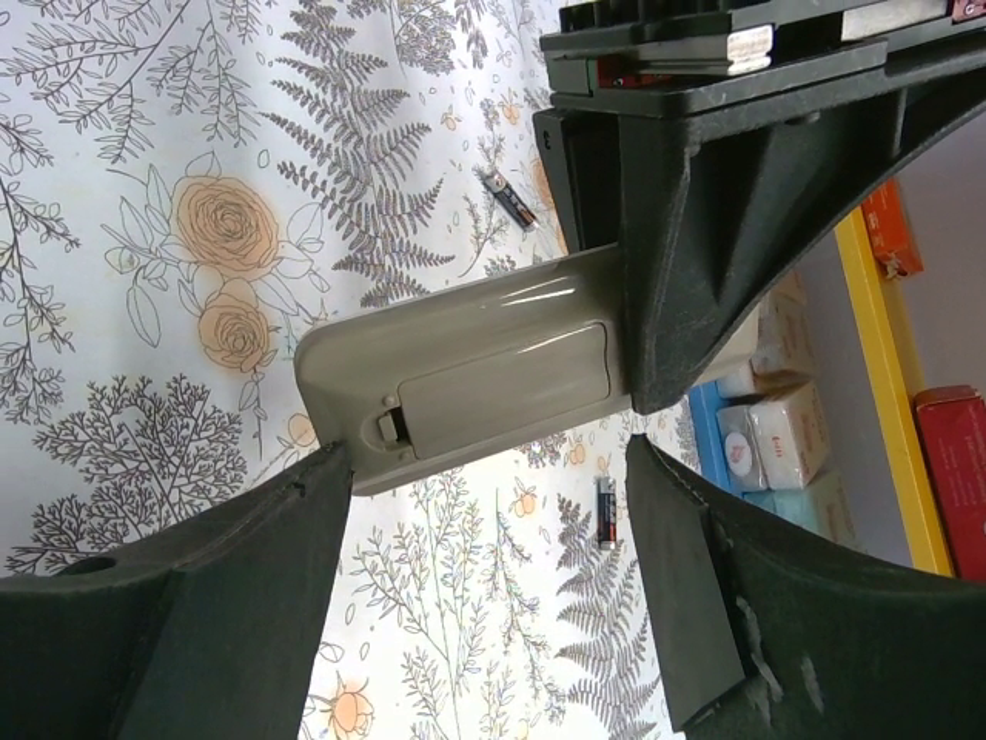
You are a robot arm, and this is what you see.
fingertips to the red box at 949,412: 433 millimeters
